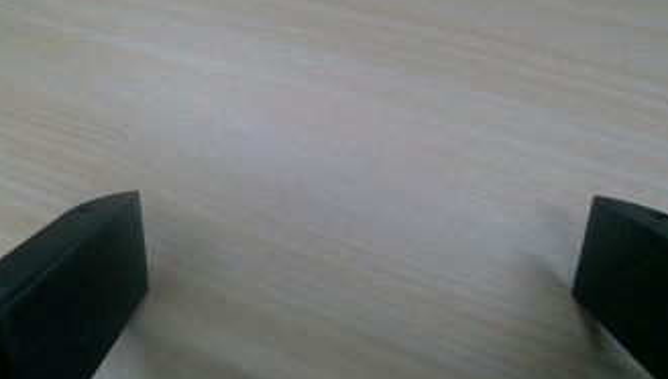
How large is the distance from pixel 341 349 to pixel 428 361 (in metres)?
0.02

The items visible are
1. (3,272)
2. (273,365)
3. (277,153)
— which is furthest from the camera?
(277,153)

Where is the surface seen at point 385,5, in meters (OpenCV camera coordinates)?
(0.016, -0.057, 0.136)

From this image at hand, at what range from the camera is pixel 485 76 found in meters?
0.12

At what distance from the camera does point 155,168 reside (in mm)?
110

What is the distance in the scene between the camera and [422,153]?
0.11m

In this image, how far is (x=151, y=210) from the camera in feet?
0.35

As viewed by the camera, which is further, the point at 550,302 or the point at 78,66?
the point at 78,66

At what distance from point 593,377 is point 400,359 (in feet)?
0.13

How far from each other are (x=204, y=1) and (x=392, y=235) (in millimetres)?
93

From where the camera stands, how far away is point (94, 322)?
0.216 ft

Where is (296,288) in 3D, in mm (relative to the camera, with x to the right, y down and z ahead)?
(-8, 22, 99)

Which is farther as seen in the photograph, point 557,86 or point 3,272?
point 557,86

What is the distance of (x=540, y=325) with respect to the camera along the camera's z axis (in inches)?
3.84

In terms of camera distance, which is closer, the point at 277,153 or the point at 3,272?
the point at 3,272

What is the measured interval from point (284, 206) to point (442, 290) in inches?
1.62

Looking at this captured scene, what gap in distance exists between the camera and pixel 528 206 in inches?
4.29

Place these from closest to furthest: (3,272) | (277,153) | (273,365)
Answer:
(3,272)
(273,365)
(277,153)

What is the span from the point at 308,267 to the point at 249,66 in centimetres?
6.1

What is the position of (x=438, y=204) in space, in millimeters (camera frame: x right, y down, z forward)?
(25, 4, 109)

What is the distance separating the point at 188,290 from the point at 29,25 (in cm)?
9.9

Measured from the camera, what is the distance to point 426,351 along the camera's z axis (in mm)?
95

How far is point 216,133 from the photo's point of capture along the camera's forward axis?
115mm
